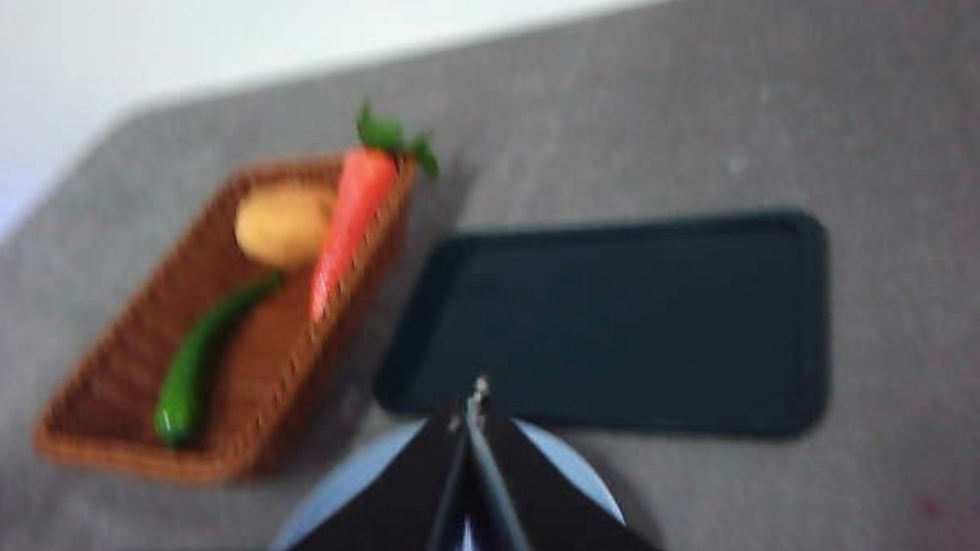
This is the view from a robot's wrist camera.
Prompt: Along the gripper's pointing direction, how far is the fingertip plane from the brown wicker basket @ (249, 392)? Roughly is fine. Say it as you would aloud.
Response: Three hundred thirty-five millimetres.

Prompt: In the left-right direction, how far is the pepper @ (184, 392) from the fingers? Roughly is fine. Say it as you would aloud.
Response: Left: one hundred eighty-nine millimetres.

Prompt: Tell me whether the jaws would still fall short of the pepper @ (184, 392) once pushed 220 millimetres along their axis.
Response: Yes.

